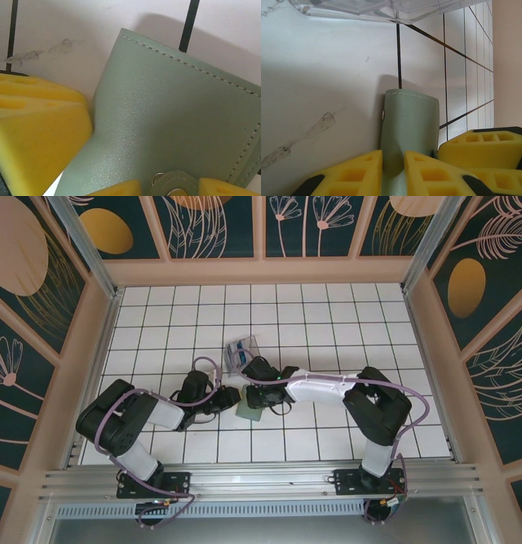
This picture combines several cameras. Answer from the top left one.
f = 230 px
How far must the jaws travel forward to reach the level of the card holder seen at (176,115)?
about 1.2 cm
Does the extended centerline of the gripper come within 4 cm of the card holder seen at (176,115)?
yes
